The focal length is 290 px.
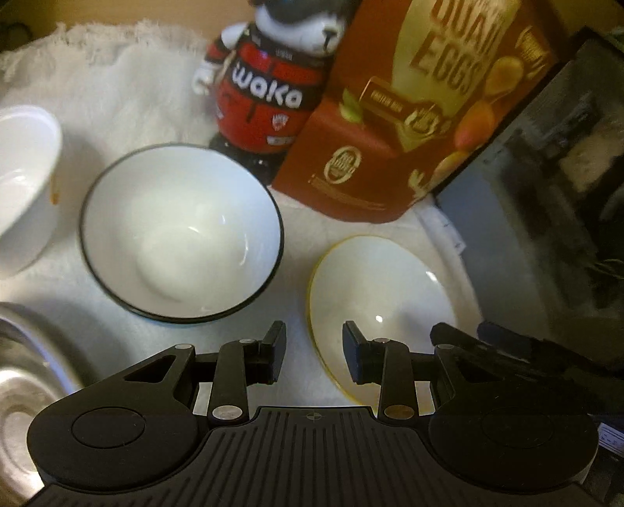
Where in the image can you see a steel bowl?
(23, 374)

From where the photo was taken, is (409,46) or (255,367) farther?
(409,46)

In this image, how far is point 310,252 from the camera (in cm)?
29.7

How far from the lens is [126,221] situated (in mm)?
196

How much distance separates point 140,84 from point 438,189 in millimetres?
427

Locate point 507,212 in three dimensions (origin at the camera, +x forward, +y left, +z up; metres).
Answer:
(0.323, -0.255, 0.057)

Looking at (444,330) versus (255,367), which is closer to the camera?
(255,367)

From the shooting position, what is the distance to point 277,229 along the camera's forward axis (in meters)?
0.202

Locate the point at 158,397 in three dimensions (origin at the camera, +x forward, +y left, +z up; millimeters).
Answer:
(60, 39, -36)

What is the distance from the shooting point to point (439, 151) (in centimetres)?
26.9

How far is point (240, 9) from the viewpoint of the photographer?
8.83 inches

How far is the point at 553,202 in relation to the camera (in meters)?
0.277

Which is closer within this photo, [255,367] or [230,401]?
[230,401]

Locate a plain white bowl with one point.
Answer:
(23, 183)

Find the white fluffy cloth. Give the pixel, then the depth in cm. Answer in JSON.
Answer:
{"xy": [128, 89], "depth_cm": 22.7}

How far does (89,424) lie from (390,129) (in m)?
0.264

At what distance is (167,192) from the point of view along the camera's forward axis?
21.3 cm

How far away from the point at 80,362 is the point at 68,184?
169mm

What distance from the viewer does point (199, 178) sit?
213 mm

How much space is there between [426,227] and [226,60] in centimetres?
33.8
